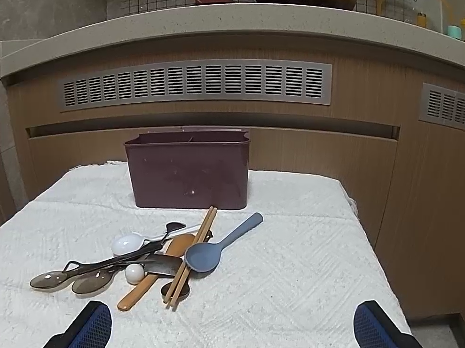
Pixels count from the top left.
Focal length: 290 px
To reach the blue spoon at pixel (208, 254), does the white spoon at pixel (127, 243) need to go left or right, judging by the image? right
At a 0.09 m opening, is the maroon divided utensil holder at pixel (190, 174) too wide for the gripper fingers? Yep
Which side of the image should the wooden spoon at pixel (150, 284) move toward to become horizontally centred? right
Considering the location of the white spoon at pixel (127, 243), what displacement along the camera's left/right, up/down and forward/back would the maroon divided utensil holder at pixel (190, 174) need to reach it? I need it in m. left by 0.066, down by 0.094, back by 0.081
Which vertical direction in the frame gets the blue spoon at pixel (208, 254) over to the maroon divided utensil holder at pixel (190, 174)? up
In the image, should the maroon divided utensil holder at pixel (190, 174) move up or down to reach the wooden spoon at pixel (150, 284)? down
